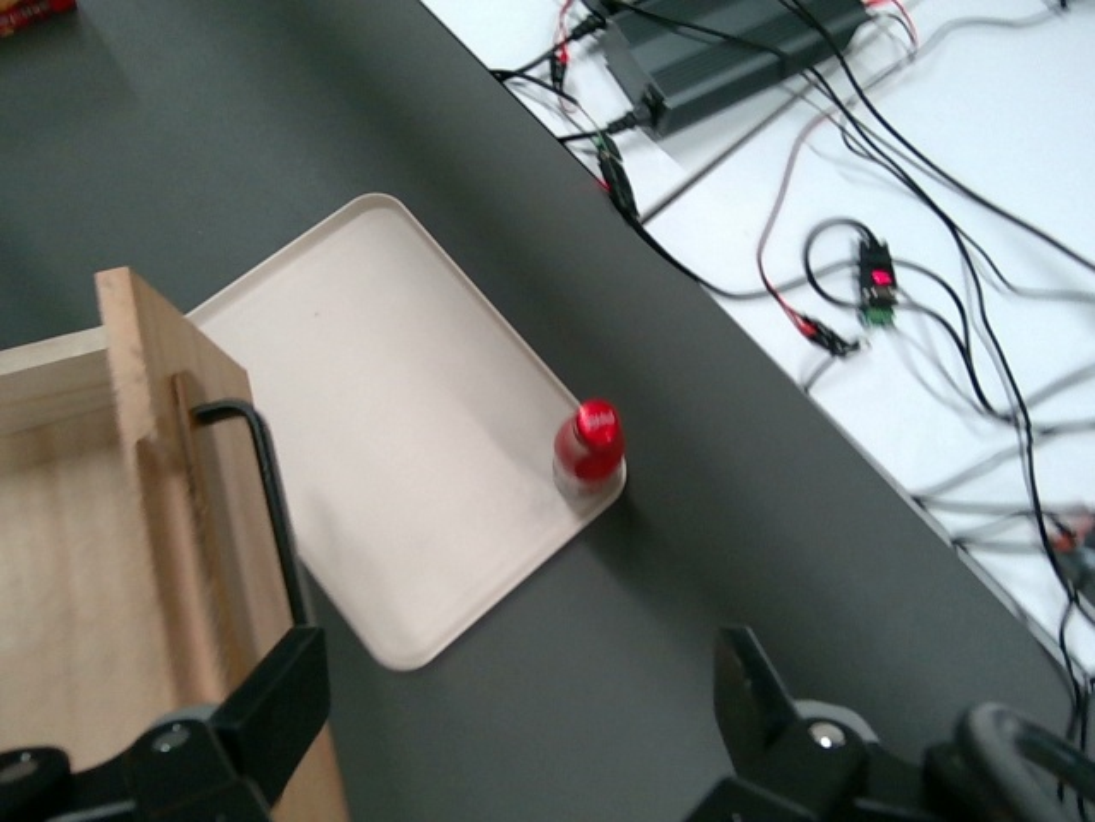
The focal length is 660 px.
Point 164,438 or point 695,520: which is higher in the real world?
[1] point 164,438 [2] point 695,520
1
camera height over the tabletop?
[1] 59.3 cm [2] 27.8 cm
1
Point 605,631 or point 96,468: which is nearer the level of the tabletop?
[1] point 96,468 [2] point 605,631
2
